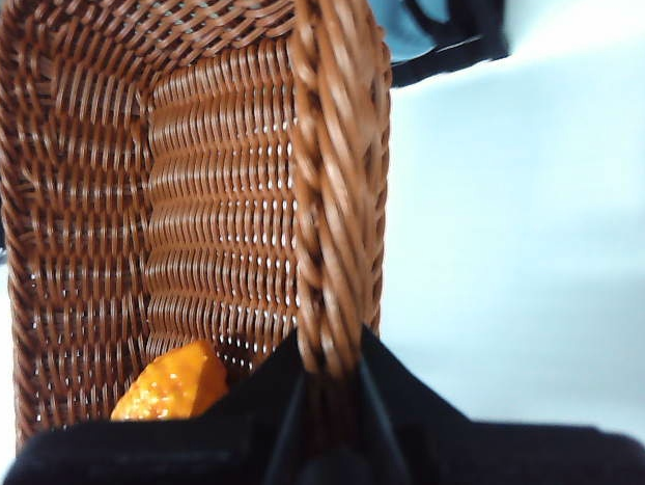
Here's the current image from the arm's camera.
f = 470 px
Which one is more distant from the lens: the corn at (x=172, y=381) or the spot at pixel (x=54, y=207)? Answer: the spot at pixel (x=54, y=207)
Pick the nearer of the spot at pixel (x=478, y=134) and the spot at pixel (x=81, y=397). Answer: the spot at pixel (x=81, y=397)
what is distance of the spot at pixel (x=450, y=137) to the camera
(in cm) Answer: 37.7 cm
